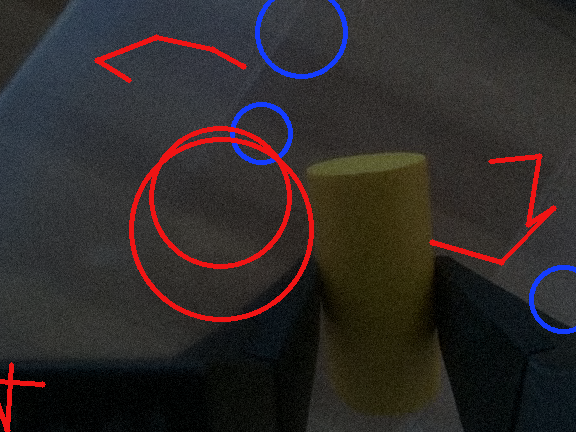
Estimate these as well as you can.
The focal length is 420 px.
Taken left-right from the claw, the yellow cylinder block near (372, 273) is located 0.3 cm to the left.
